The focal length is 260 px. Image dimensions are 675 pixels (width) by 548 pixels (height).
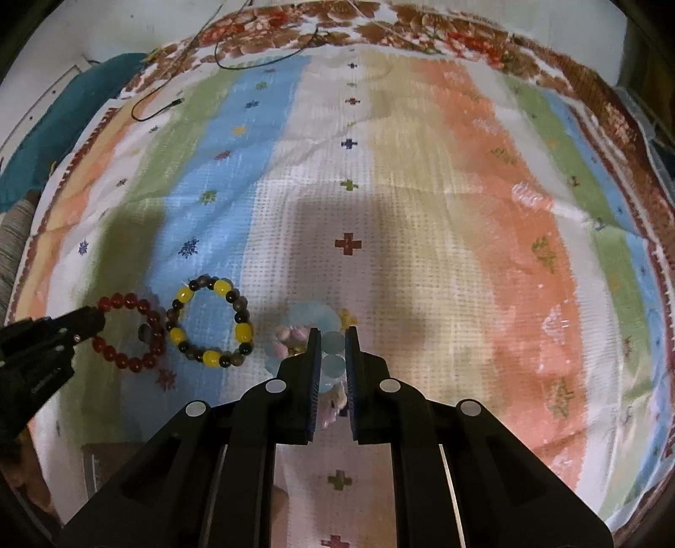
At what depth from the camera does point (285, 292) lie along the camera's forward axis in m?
0.185

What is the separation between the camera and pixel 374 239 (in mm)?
197

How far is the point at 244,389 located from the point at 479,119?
410mm

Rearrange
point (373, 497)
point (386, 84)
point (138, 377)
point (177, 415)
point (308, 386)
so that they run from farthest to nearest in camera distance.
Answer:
point (386, 84) > point (138, 377) > point (373, 497) > point (308, 386) > point (177, 415)

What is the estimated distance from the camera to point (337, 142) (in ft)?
0.795

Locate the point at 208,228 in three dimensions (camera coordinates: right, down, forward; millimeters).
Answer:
(-116, -43, 213)

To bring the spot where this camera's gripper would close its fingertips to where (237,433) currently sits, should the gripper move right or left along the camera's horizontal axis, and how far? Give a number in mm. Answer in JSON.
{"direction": "left", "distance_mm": 28}

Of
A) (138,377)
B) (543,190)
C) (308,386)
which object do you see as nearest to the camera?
(308,386)

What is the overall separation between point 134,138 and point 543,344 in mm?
623

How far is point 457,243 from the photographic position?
0.194 meters

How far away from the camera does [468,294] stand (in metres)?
0.179

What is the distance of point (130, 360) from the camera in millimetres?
166

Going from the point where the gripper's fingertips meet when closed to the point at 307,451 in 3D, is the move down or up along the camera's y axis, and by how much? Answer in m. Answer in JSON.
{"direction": "down", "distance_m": 0.080}

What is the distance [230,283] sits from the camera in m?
0.191

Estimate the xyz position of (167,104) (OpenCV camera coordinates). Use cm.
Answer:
(-32.2, -32.5, 33.1)

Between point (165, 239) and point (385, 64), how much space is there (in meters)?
0.436

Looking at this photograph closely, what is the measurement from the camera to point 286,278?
0.189 meters

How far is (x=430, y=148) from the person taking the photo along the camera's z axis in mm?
237

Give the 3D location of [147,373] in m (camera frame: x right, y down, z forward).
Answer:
(-0.160, 0.083, 0.164)

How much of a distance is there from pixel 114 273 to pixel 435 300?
306 mm

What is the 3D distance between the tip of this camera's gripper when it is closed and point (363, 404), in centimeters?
5.6

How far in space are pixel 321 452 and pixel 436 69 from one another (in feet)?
1.842

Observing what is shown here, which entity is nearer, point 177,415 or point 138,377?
point 177,415

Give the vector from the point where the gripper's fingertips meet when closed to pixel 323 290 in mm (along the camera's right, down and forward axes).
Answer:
(-11, -26, 54)

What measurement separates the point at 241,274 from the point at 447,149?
0.239m

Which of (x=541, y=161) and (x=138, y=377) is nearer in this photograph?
(x=138, y=377)

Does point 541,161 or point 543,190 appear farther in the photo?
point 541,161
